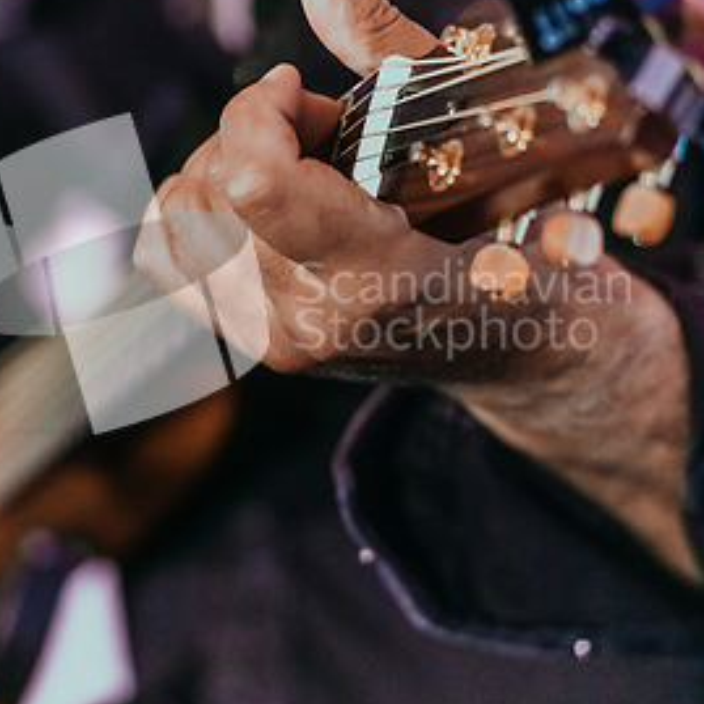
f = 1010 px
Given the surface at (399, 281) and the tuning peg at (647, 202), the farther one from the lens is the surface at (399, 281).
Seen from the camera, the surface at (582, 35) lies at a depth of 27.0 centimeters.
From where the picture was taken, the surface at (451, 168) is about 31.5 centimeters away.
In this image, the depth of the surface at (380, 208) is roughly 33.2 centimeters.
